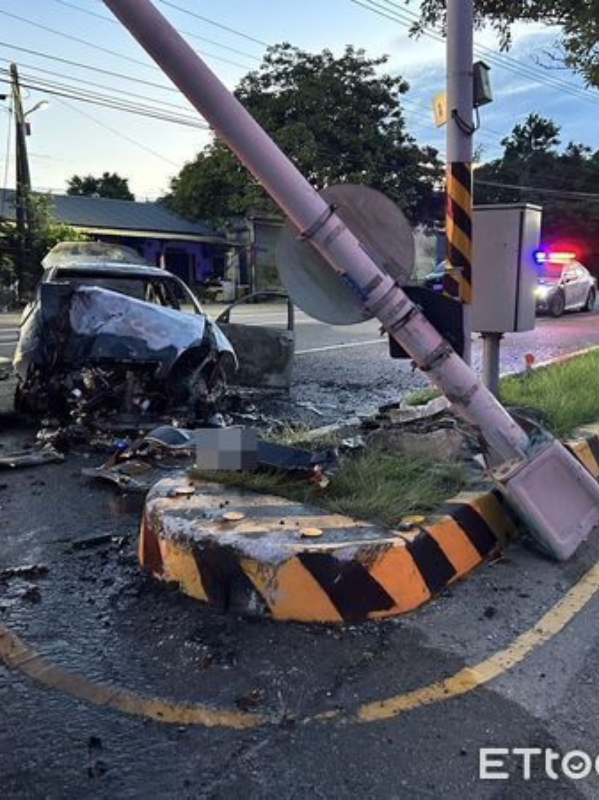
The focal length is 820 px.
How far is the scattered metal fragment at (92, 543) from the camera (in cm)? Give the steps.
Endpoints: (70, 547), (113, 537)
Physical size ≈ 23.6 cm
Size in the image = √((113 − 70)² + (547 − 537)²) = 44 px
Distance = focal length × physical size / size in the image = 820 × 23.6 / 44 = 439.8 cm
